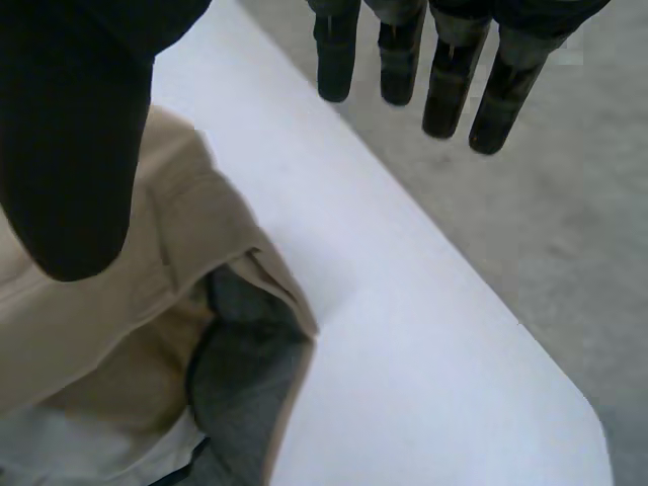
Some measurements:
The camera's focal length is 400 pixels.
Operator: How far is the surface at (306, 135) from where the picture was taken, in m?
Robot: Maybe 0.548 m.
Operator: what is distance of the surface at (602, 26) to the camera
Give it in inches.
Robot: Close to 18.6 in.
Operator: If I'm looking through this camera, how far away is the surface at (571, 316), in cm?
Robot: That's 57.4 cm.
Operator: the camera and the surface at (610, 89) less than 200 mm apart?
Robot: No
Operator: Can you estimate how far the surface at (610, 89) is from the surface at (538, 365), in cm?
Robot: roughly 37.1 cm
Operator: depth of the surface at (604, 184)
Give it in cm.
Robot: Somewhere near 51.2 cm.
